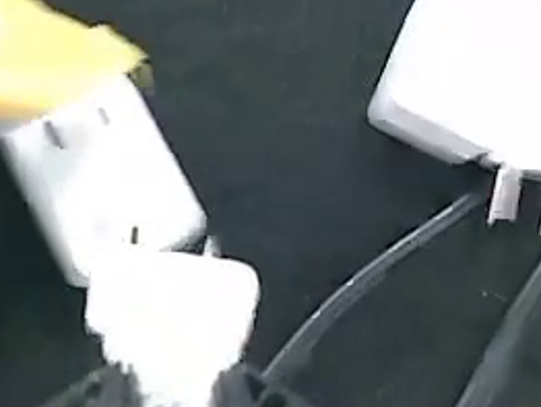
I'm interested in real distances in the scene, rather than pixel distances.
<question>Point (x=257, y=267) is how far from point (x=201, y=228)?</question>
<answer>16 mm</answer>
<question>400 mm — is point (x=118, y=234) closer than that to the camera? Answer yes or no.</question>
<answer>yes</answer>
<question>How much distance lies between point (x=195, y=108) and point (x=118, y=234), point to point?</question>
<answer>45 mm</answer>
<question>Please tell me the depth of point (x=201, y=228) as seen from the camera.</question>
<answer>221 mm</answer>
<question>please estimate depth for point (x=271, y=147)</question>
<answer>229 mm</answer>
